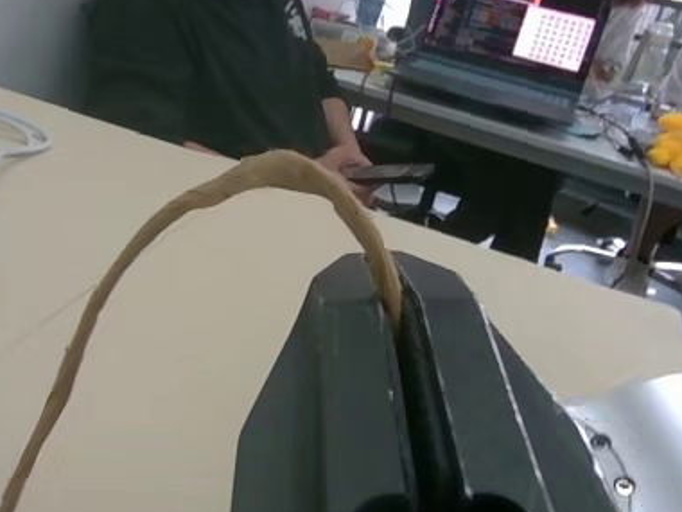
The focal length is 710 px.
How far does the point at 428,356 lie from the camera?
7.0 cm

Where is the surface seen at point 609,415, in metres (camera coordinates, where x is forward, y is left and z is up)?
(0.199, -0.073, -0.043)

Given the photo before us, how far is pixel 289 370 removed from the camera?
76 mm

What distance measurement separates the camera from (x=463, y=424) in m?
0.063

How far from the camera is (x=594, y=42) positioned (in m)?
1.314

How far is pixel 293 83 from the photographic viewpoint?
111.9cm

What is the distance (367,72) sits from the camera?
1365 mm

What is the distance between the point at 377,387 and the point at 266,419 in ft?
0.050

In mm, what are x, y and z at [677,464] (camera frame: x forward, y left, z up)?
(184, -84, -52)

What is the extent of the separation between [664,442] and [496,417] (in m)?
0.146

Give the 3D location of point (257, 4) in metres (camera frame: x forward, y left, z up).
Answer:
(1.067, 0.126, 0.385)

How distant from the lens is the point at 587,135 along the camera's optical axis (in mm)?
1229

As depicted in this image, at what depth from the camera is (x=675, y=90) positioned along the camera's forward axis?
4.765 feet

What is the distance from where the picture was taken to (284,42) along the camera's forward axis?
1111 mm

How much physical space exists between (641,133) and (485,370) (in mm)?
1329
